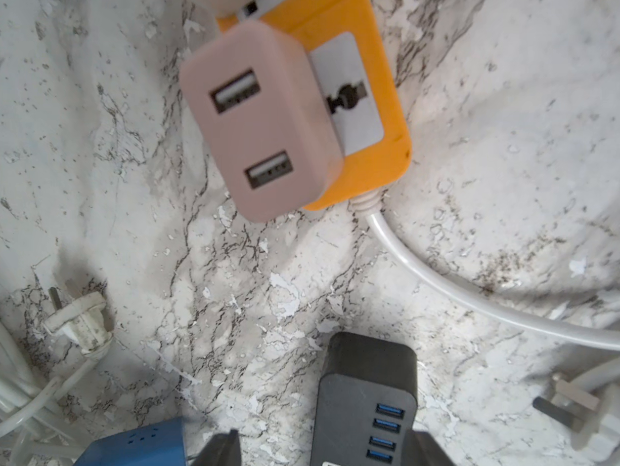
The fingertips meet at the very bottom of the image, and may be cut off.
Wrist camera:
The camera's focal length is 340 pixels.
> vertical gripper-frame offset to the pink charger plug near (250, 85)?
87 mm up
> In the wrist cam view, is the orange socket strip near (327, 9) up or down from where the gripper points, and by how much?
106 mm up
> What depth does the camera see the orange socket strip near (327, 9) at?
approximately 106 mm
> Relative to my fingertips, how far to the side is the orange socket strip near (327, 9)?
4 mm right
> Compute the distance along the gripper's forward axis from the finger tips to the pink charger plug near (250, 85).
approximately 25 mm
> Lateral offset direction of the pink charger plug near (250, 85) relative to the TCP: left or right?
left
